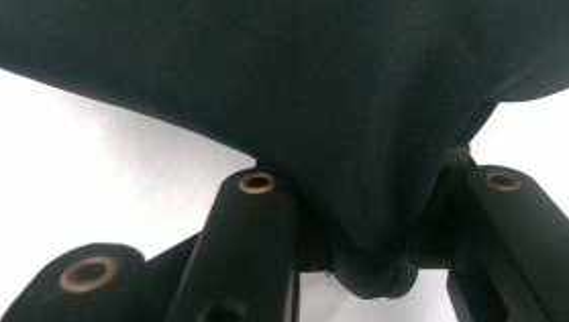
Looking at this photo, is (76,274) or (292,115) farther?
(292,115)

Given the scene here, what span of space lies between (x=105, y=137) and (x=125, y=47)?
32 millimetres

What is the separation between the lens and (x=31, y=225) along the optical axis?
11.4 cm

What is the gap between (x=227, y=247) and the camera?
65mm

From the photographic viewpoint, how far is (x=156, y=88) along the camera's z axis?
8.7 centimetres

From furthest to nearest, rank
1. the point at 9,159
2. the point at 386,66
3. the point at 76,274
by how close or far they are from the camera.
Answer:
the point at 9,159
the point at 386,66
the point at 76,274

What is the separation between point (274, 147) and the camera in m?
0.09

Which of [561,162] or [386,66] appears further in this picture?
[561,162]

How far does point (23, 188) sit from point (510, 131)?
121 millimetres

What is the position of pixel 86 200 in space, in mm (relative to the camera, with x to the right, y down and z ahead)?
(-47, 9, 113)

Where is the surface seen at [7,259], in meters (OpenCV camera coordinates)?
(-0.067, 0.024, 0.117)

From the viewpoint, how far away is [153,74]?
0.09 m

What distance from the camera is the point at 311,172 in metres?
0.09

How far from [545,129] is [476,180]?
0.05 meters

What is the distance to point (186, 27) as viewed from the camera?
8.4 cm

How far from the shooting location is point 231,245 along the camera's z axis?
0.215 feet

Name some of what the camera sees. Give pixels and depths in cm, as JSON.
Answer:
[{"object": "black fabric", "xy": [308, 54], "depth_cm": 8.5}]
